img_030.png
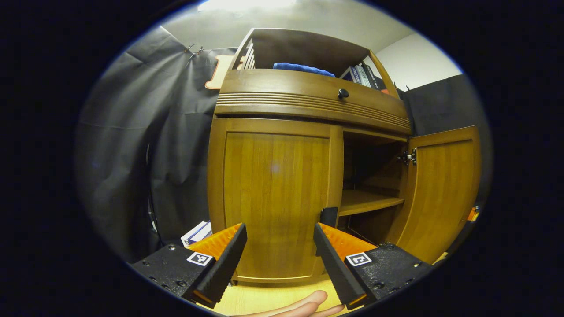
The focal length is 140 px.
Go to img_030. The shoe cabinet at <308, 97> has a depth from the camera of 25.9 cm.
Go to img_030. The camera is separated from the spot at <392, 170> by 36.9 cm.
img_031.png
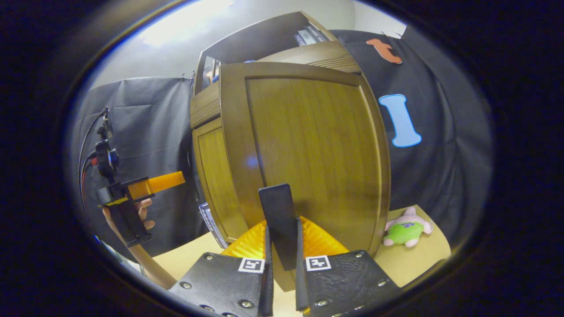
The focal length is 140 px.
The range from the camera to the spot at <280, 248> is 11.5 cm.
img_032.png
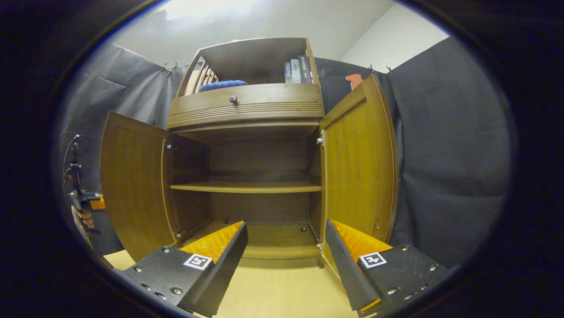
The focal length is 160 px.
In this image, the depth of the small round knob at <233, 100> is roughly 42.3 cm.
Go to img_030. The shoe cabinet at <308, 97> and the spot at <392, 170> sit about 38.8 cm from each other.
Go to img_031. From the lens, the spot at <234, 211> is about 39.9 cm away.
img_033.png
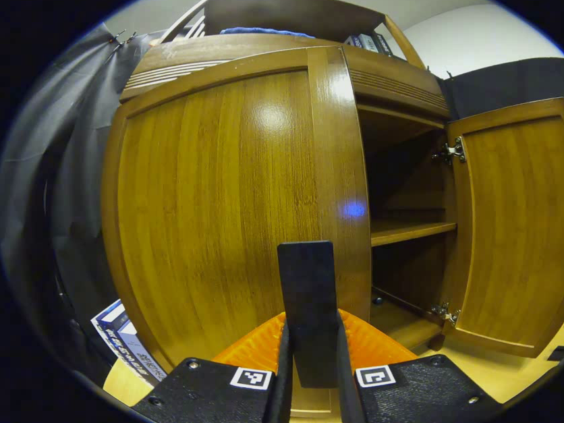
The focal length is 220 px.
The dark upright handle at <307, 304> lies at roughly 10.3 cm from the camera.
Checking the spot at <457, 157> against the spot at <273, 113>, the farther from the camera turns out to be the spot at <457, 157>.
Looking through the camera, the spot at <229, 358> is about 7.4 cm away.
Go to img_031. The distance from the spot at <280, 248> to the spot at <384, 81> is 86.6 cm.
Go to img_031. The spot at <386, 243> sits 32.7 cm from the camera.
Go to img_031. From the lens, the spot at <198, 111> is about 39.4 cm away.
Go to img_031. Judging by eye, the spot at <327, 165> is 18.0 cm from the camera.
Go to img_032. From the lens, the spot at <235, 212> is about 77.2 cm away.
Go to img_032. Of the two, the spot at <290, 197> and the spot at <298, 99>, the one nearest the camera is the spot at <298, 99>.
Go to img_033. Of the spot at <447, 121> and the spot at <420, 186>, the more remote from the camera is the spot at <420, 186>.
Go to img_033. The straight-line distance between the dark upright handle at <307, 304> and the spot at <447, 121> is 41.4 cm.
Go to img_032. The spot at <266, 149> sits 76.4 cm from the camera.
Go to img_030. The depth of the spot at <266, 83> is 25.6 cm.
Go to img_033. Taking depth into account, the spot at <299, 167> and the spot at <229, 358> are 13.1 cm apart.
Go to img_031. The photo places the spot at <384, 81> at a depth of 47.4 cm.
